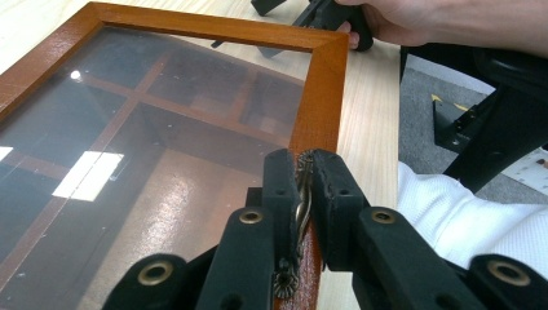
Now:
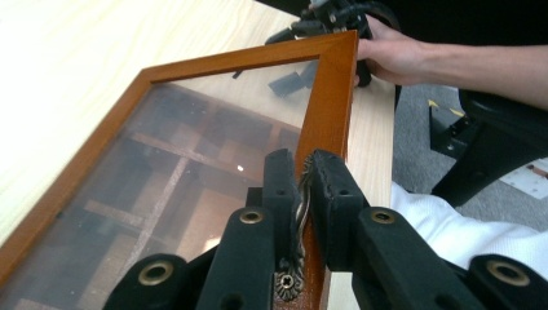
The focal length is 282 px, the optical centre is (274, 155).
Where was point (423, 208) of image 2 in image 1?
[436, 185]
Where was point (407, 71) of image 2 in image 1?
[415, 24]
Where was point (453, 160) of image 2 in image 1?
[458, 156]
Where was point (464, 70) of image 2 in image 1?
[483, 20]
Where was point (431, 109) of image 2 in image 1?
[434, 103]
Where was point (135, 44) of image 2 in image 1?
out of view
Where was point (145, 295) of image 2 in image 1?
on the gripper
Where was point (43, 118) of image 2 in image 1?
out of view
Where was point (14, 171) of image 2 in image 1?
out of view
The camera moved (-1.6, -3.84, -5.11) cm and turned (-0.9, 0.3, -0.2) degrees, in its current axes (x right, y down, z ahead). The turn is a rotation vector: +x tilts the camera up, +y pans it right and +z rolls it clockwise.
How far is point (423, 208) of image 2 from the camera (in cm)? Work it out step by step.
Same point in image 1: (436, 185)
Lens distortion: small
With the camera's turn undone = (436, 185) rotated by (0.9, -0.3, 0.2) degrees = (434, 181)
Parallax in y = 181 - 208 = -27 px
Pixels from centre = 181 - 155 = 26 px
Depth = (focal length * move down - pixels from centre * move ahead) / parallax = (282 * (-3.84) - 26 * (-5.11)) / (-27) = (-1082.88 - (-132.86)) / (-27) = -950.02 / (-27) = 35.2 cm
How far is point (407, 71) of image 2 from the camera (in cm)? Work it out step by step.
Same point in image 1: (415, 24)
Lens distortion: small
With the camera's turn undone = (415, 24) rotated by (0.9, -0.3, 0.2) degrees = (415, 19)
Parallax in y = 19 - 71 = -52 px
Pixels from centre = 19 - 155 = -136 px
Depth = (focal length * move down - pixels from centre * move ahead) / parallax = (282 * (-3.84) - (-136) * (-5.11)) / (-52) = (-1082.88 - 694.96) / (-52) = -1777.84 / (-52) = 34.2 cm
